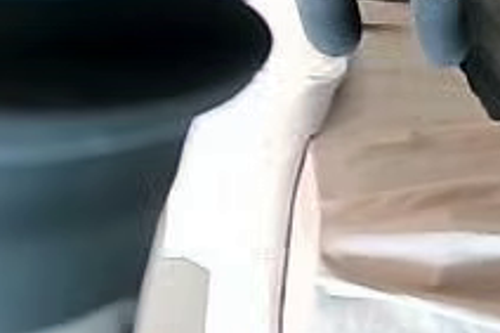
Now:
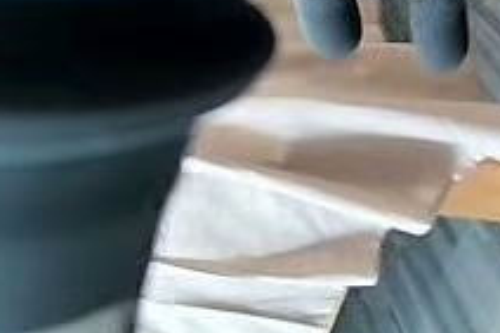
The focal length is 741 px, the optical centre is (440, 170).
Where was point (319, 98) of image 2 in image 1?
[465, 229]
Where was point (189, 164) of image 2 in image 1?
[358, 291]
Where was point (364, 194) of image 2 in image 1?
out of view
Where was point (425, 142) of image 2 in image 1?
out of view
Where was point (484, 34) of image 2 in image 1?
out of view
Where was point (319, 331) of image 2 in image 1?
out of view
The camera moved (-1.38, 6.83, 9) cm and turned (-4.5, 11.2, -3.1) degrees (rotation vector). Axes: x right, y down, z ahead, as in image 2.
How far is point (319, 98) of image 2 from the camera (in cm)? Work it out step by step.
Match in image 1: (465, 229)
Lens distortion: small
With the camera's turn undone = (465, 229) rotated by (4.5, -11.2, 3.1) degrees = (318, 168)
Shift in y = 168 - 98 = 70 px
Pixels from centre = 168 - 170 = -2 px
Depth = (focal length · move down - pixels from centre · move ahead) / shift = (741 · 6.83 - (-2) · 9) / 70 = (5061.03 - (-18)) / 70 = 5079.03 / 70 = 72.6 cm
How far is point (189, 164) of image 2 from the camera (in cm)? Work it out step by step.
Match in image 1: (358, 291)
Lens distortion: small
With the camera's turn undone = (358, 291) rotated by (4.5, -11.2, 3.1) degrees = (203, 227)
Shift in y = 227 - 164 = 63 px
Pixels from centre = 227 - 170 = 57 px
Depth = (focal length · move down - pixels from centre · move ahead) / shift = (741 · 6.83 - 57 · 9) / 63 = (5061.03 - 513) / 63 = 4548.03 / 63 = 72.2 cm
